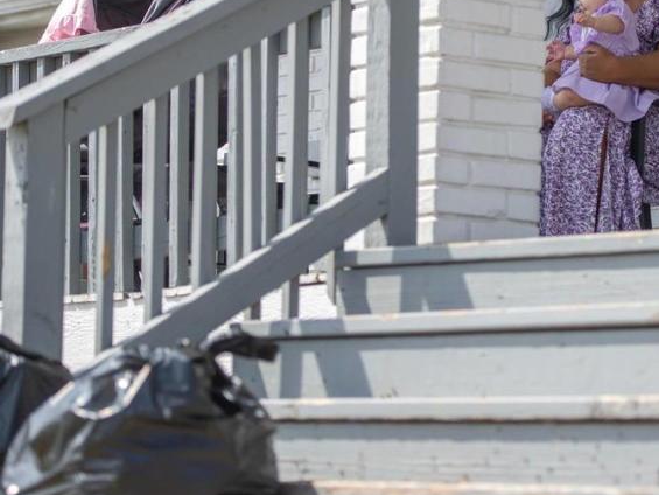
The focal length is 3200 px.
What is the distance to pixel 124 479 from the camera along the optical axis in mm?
5697

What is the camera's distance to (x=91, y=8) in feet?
39.8

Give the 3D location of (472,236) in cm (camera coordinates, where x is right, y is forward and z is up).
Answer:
(40, 895, 3)

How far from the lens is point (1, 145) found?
33.5 ft

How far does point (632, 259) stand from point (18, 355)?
5.00 ft

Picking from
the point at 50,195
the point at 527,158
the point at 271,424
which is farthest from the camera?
the point at 527,158

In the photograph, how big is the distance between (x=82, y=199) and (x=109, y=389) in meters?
5.55

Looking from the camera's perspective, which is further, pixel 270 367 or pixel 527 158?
pixel 527 158

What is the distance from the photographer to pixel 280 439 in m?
7.08

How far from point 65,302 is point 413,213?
1.61 metres

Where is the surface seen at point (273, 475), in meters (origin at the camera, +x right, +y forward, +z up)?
(-0.11, 6.13, -0.44)

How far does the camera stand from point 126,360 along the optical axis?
5.93 metres

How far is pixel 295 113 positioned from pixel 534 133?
4.02 feet

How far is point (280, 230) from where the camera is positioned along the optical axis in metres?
8.96

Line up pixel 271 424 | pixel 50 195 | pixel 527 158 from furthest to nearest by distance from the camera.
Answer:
1. pixel 527 158
2. pixel 50 195
3. pixel 271 424

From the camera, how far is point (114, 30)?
10057 millimetres

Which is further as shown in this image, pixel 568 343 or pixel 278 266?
pixel 278 266

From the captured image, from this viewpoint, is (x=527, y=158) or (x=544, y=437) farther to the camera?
(x=527, y=158)

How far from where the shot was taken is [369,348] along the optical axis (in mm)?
7366

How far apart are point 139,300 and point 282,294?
39.8 inches

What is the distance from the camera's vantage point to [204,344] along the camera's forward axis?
21.7 ft

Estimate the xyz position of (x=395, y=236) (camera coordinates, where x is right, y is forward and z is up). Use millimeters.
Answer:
(174, 8386, 29)

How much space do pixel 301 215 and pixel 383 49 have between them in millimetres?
562
